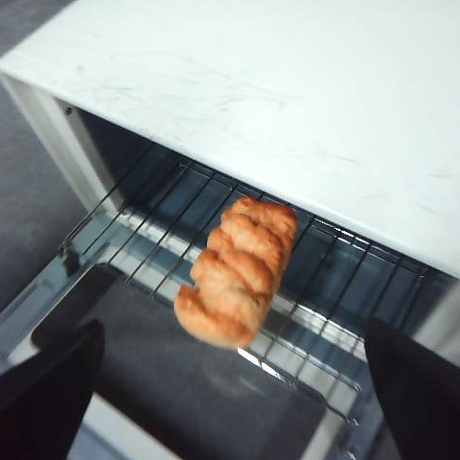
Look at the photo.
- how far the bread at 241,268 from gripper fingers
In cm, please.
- roughly 13.4 cm
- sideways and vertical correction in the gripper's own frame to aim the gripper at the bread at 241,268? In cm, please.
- right 0.4 cm, down 4.3 cm
